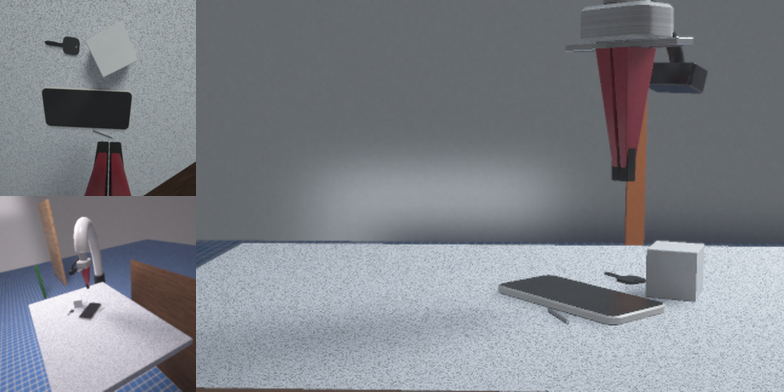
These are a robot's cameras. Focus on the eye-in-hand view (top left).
[INFO] Euclidean distance the block at (111, 49) to the phone at (87, 108): 4.3 inches
[INFO] point (176, 188) z distance from camera: 17.6 inches
[INFO] the phone at (87, 108) camera distance: 8.1 inches
